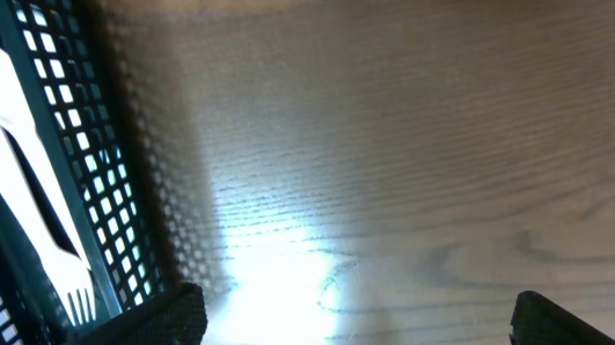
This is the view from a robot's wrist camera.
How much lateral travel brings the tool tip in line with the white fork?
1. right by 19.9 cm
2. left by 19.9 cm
2
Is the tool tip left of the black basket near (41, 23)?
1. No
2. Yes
1
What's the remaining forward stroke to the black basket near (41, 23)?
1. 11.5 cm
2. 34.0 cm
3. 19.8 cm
1
